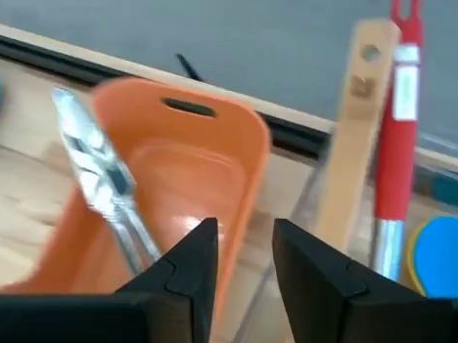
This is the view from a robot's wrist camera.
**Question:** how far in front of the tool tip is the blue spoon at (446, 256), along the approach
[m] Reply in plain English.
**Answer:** Moving straight along its axis, the tool tip reaches the level of the blue spoon at (446, 256) after 0.110 metres.

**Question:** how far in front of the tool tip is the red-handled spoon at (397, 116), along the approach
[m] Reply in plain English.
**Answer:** Moving straight along its axis, the tool tip reaches the level of the red-handled spoon at (397, 116) after 0.080 metres.

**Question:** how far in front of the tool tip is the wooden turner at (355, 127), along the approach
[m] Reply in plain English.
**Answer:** Moving straight along its axis, the tool tip reaches the level of the wooden turner at (355, 127) after 0.082 metres.

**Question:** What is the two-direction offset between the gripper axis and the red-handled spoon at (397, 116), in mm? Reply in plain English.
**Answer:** To line the gripper up with the red-handled spoon at (397, 116) in its own frame, it should move 89 millimetres right and 26 millimetres up.

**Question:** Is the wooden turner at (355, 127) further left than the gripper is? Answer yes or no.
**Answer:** No

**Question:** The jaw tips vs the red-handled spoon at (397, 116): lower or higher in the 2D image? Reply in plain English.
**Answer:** The jaw tips are lower in the 2D image.

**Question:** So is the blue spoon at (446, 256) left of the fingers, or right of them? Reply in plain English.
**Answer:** To center on the blue spoon at (446, 256), the arm must translate right.

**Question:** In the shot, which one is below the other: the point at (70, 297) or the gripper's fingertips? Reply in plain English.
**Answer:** In the shot, the point at (70, 297) is below the gripper's fingertips.

